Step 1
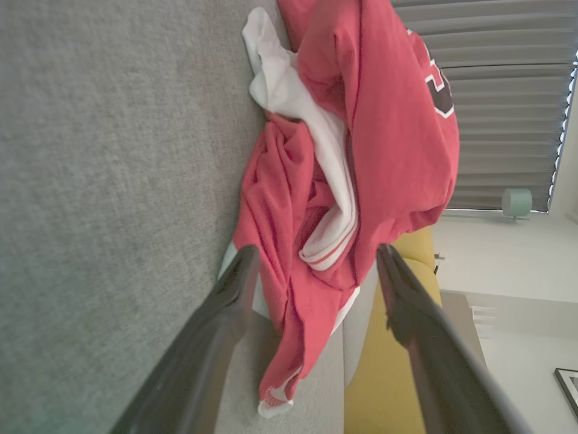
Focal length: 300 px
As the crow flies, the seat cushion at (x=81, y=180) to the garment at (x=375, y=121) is 10.5 centimeters.
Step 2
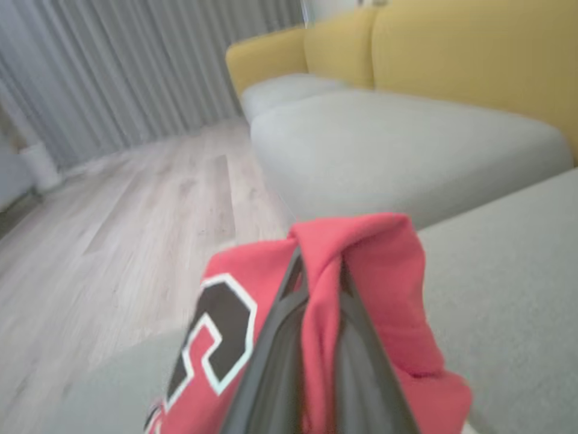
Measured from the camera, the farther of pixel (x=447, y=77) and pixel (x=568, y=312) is pixel (x=447, y=77).
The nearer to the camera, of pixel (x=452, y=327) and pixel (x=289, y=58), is pixel (x=452, y=327).
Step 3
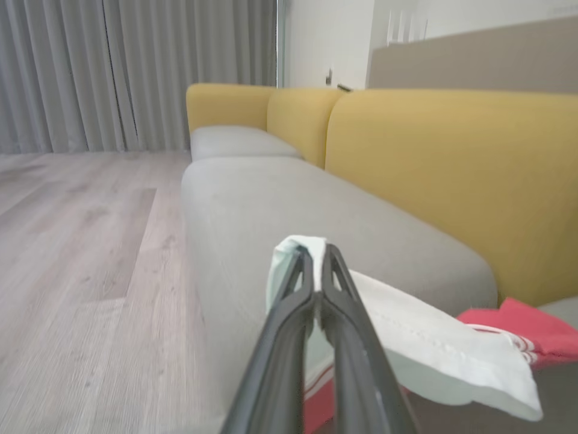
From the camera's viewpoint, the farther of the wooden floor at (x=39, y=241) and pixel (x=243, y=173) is the wooden floor at (x=39, y=241).
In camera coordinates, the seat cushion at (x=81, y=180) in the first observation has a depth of 7.5 centimeters.
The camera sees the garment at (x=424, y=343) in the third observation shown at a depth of 12.1 centimeters.
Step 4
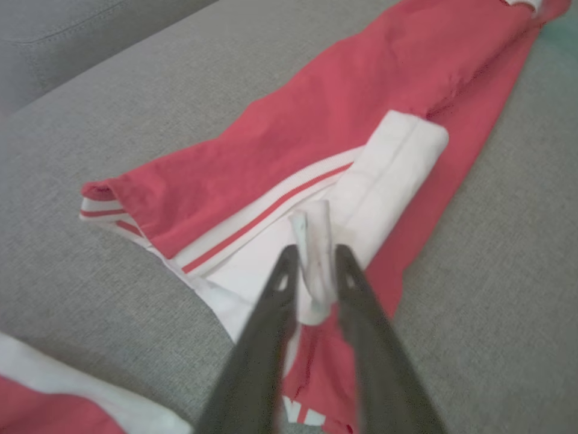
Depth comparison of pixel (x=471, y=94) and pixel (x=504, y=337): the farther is pixel (x=471, y=94).
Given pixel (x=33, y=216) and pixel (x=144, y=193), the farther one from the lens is pixel (x=33, y=216).
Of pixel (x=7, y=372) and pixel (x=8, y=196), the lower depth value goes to pixel (x=7, y=372).
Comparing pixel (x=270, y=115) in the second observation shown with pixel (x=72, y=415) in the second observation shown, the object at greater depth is pixel (x=270, y=115) in the second observation shown.
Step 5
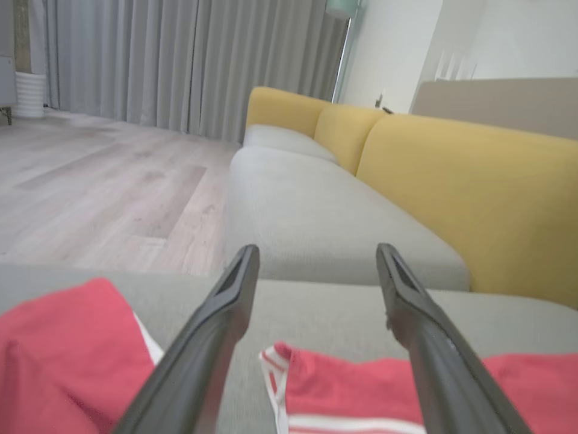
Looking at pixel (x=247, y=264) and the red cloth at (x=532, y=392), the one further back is the red cloth at (x=532, y=392).
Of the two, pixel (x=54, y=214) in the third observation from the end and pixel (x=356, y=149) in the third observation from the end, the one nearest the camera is pixel (x=356, y=149) in the third observation from the end.
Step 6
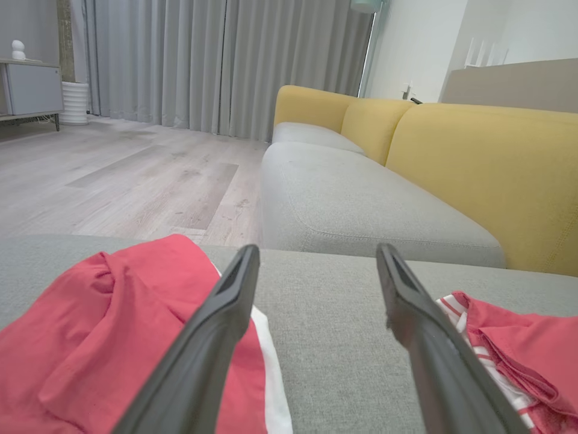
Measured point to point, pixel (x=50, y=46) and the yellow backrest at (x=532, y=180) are 360.9 centimeters apart.
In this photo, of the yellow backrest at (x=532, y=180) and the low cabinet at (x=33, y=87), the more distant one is the low cabinet.
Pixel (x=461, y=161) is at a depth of 98.1 centimeters.
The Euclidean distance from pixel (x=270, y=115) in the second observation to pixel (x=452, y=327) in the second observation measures 118.7 centimeters.
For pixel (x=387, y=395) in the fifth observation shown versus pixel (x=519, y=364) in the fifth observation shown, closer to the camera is pixel (x=387, y=395) in the fifth observation shown.
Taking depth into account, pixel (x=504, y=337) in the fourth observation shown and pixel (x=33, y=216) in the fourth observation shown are 29.1 centimeters apart.
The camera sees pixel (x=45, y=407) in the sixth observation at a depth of 14.1 centimeters.
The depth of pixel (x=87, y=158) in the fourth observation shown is 20.9 centimeters.
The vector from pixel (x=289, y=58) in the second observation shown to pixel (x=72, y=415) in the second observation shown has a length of 271.6 centimeters.
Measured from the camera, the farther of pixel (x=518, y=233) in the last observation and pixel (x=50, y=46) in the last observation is pixel (x=50, y=46) in the last observation.
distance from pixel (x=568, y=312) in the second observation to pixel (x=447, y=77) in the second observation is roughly 99.0 centimeters
